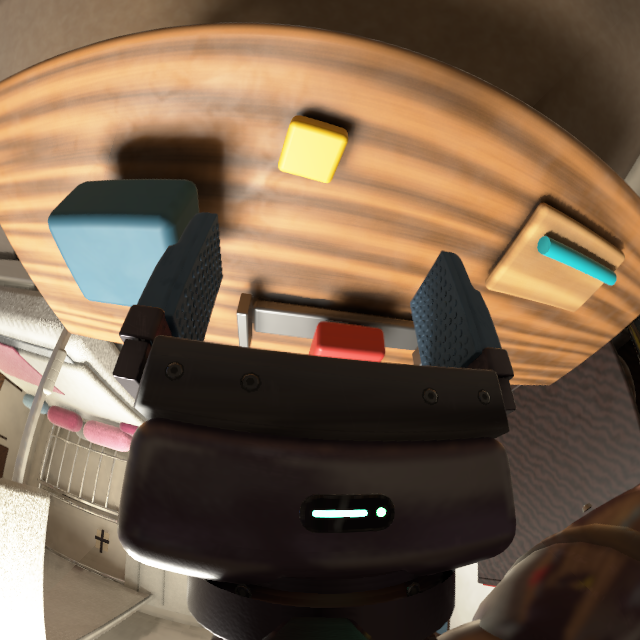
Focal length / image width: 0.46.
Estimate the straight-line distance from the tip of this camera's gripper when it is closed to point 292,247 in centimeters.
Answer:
21.7

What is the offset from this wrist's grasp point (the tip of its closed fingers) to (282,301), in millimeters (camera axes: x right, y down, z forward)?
(-56, 0, 285)

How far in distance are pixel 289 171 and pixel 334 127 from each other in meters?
0.054

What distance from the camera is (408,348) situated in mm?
456

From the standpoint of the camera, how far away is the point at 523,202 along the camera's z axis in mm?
259

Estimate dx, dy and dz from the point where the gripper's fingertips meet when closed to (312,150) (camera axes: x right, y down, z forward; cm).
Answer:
(-0.9, -11.2, 8.5)

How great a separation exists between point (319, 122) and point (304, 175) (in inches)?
1.93

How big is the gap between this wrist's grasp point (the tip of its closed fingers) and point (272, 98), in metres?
0.180

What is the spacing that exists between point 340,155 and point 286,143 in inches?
1.80

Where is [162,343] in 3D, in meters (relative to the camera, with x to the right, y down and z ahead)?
(-0.038, 0.006, 0.064)

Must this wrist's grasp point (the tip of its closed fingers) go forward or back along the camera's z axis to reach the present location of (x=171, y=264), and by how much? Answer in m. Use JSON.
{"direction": "back", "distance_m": 0.042}

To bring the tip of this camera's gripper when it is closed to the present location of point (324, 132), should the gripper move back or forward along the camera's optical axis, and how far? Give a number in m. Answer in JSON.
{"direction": "forward", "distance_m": 0.073}

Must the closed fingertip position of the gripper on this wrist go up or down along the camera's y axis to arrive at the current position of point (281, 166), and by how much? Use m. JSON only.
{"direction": "up", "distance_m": 0.105}

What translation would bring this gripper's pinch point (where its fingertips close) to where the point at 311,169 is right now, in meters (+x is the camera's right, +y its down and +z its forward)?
(-0.010, -0.102, 0.100)

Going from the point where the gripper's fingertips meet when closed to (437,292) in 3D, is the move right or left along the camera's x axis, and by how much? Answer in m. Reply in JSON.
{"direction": "right", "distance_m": 0.048}

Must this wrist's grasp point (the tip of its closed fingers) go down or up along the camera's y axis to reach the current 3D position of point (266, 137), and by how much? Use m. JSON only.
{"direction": "up", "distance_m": 0.138}

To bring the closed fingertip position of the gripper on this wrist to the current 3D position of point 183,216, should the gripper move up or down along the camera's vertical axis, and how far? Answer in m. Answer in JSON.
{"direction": "up", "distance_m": 0.056}

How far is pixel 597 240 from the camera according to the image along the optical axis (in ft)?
0.821

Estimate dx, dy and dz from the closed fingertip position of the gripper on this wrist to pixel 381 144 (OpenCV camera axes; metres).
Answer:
(0.052, -0.133, 0.102)

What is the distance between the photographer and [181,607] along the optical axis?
163.6 cm
